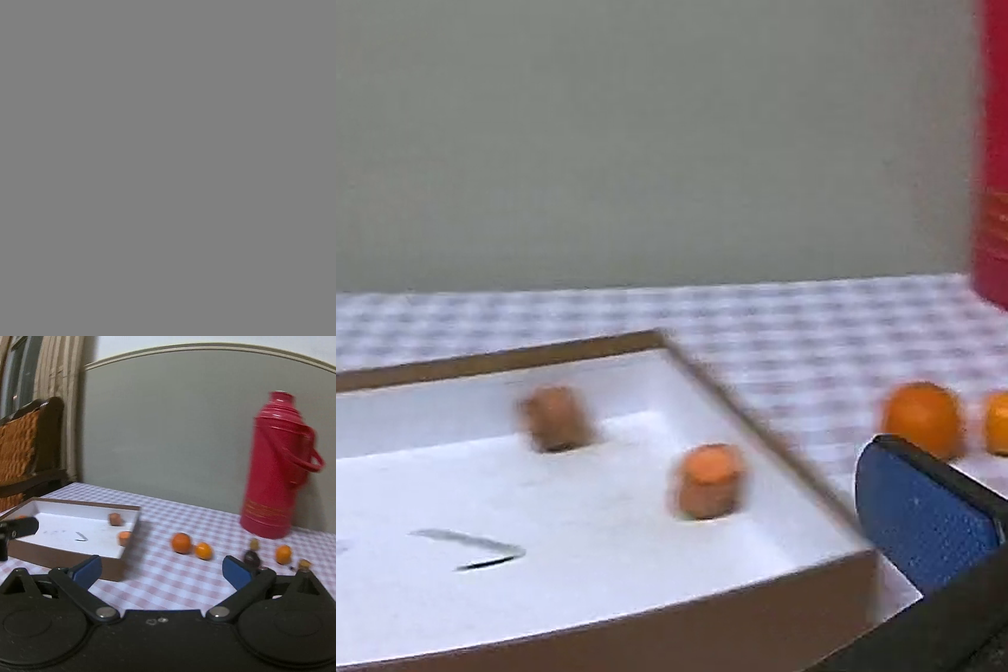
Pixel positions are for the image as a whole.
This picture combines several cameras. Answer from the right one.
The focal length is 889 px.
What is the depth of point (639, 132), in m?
0.665
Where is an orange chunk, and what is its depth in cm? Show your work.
Location: (710, 477)
Opposite edges: (704, 519), (713, 444)
Size in pixels = √((713 − 704)² + (519 − 444)²) = 76 px
Actual size ≈ 3.2 cm
Depth = focal length × actual size ÷ size in pixels = 889 × 3.2 ÷ 76 = 37.4 cm
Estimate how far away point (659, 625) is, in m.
0.234
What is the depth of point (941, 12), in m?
0.620
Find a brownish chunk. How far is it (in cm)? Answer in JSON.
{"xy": [556, 417], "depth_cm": 40.9}
